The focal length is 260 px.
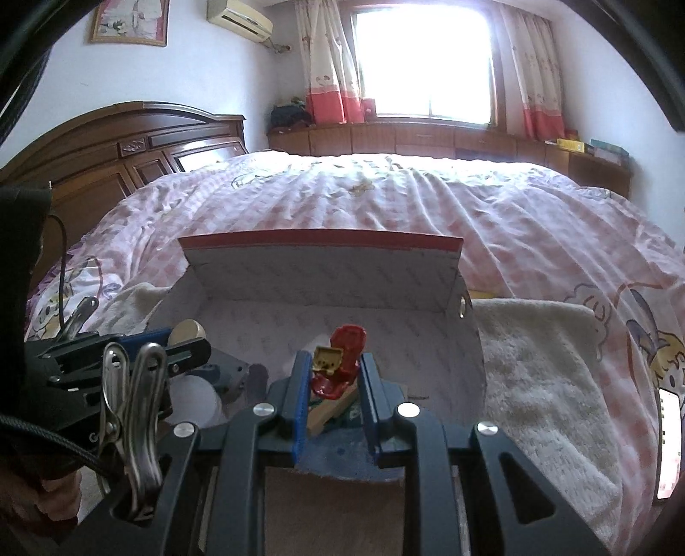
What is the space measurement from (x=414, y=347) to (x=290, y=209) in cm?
32.4

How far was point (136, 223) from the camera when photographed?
0.518 metres

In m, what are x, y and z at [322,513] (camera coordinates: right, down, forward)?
(-0.006, 0.146, 0.128)

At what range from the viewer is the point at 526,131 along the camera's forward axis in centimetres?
165.3

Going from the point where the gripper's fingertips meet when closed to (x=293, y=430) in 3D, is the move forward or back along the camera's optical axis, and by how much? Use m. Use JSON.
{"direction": "back", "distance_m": 0.058}

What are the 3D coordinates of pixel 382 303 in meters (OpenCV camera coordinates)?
(0.049, 0.010, 0.246)

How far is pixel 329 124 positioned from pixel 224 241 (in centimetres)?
231.6

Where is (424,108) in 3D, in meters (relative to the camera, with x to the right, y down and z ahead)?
(0.946, -1.868, 2.061)

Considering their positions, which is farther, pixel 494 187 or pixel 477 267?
pixel 494 187

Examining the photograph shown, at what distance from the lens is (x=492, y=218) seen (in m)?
0.341

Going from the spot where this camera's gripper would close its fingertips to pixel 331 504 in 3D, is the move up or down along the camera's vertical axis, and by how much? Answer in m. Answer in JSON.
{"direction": "down", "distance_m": 0.105}

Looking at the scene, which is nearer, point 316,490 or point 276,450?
point 276,450

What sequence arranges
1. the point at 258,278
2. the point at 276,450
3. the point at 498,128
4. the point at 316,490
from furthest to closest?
1. the point at 498,128
2. the point at 258,278
3. the point at 316,490
4. the point at 276,450

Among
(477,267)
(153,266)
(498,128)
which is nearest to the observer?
(477,267)

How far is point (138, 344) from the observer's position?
0.142 m

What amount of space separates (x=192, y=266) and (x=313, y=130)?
88.29 inches

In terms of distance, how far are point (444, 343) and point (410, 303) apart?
50mm

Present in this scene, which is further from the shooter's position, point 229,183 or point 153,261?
point 229,183

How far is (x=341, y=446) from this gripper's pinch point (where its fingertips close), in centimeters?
6.9

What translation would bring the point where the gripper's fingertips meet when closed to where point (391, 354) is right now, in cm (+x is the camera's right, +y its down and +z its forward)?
(5.0, 1.6, 8.5)

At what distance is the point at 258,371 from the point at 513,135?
257.6 cm

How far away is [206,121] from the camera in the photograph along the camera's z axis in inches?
50.74

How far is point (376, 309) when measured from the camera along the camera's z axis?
0.253 m

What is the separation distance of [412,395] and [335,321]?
102 millimetres

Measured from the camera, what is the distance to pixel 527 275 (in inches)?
9.85

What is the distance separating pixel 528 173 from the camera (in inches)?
32.62

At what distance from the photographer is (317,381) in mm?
109
